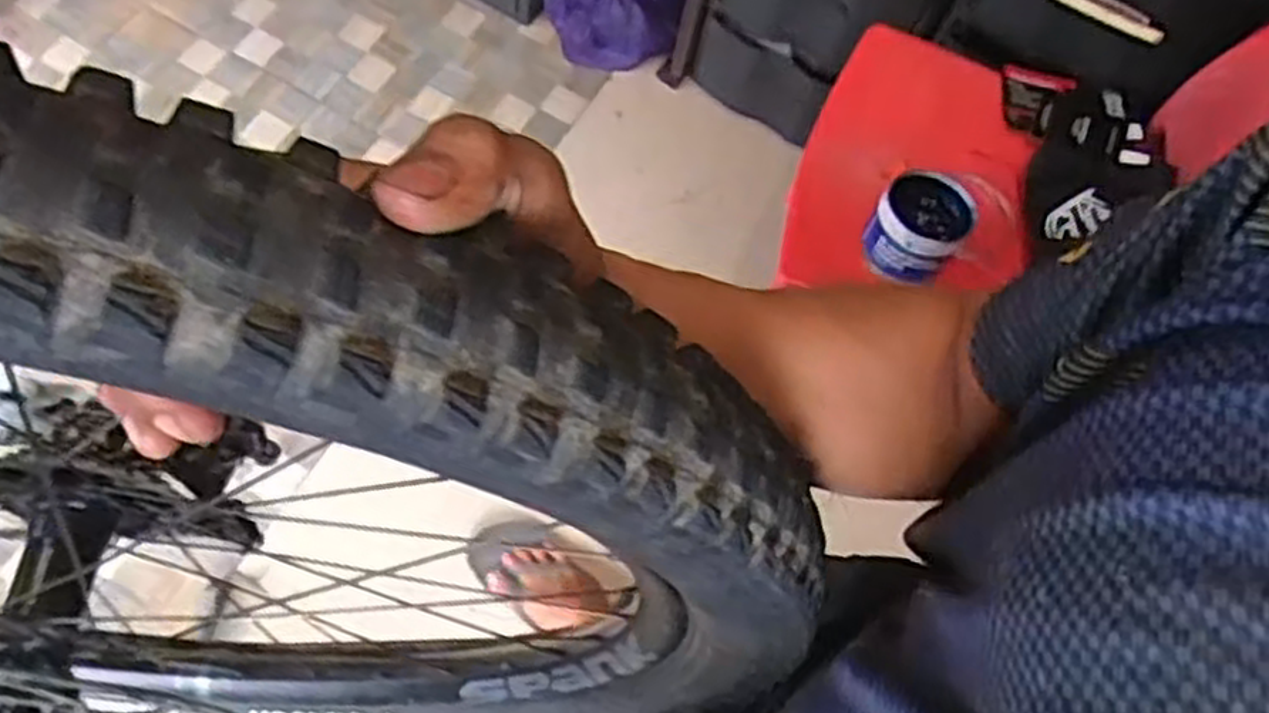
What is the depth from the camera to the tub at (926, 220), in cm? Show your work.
Edges: (865, 227), (975, 227)
Real size across the view ≈ 12.4 cm
Apparent size = 975 - 865 = 110 px
Focal length ≈ 990 px
Distance from the camera = focal length * real size / apparent size = 990 * 12.4 / 110 = 111.6 cm
